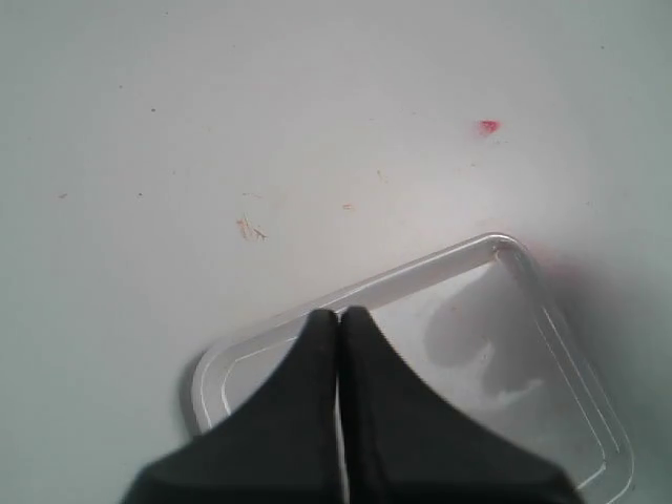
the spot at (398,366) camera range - 8.9 centimeters.
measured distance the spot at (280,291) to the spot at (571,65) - 37.7 centimeters.
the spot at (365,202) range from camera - 39.3 centimeters.
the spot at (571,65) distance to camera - 51.4 centimeters.
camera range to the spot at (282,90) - 40.6 centimeters.
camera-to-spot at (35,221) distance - 31.8 centimeters.
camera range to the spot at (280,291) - 34.7 centimeters.
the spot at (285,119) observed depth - 39.8 centimeters.
